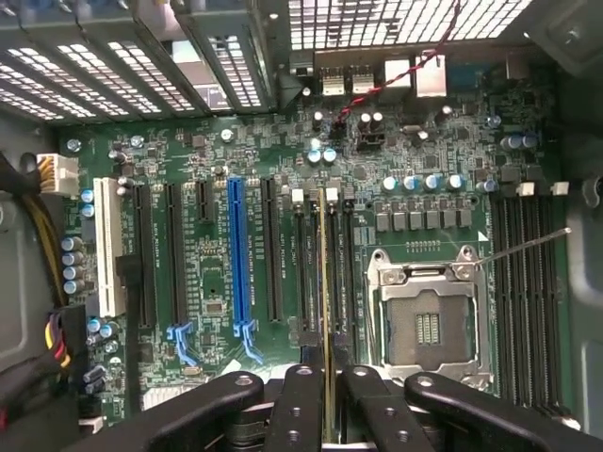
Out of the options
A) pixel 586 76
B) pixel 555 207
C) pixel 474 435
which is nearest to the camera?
pixel 474 435

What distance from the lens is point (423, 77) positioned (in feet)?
0.684

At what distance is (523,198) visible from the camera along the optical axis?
0.756 feet

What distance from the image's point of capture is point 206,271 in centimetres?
23.9

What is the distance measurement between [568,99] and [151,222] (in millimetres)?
275

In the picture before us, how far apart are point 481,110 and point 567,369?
0.572 feet

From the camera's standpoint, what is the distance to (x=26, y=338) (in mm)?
215

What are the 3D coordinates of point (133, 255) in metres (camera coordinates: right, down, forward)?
(-0.101, 0.015, 0.222)

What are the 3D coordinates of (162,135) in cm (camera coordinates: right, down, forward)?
(-9.0, -6.2, 24.1)

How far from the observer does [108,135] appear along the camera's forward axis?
0.241 meters

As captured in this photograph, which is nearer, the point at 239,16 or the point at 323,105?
the point at 239,16

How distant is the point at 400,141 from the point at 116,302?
205mm

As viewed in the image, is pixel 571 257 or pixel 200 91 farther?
pixel 571 257

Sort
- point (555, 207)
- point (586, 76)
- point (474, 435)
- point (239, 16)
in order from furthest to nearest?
point (555, 207)
point (586, 76)
point (239, 16)
point (474, 435)

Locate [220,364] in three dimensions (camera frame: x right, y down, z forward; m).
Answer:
(-0.052, 0.087, 0.239)

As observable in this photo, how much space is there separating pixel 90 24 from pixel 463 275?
227 mm

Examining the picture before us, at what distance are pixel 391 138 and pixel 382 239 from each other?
0.213 feet

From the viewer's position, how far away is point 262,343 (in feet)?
0.781

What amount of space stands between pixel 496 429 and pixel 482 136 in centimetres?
20.1

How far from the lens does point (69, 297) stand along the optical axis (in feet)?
0.787

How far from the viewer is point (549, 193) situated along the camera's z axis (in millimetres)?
219

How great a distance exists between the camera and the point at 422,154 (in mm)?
237
